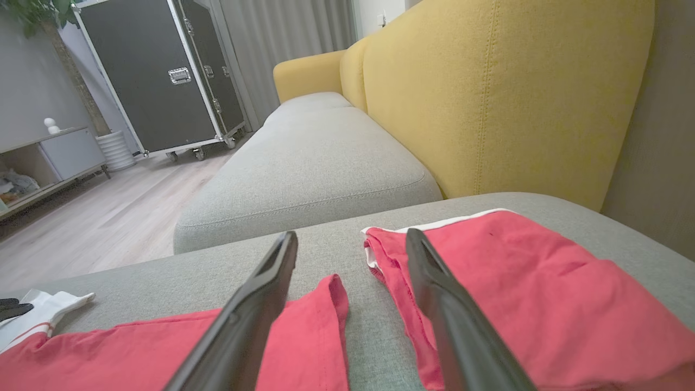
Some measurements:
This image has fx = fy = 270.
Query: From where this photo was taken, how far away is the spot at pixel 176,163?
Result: 2.53 m
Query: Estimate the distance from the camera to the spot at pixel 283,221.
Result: 0.50 m
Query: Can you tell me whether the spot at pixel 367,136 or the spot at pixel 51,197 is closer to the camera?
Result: the spot at pixel 367,136
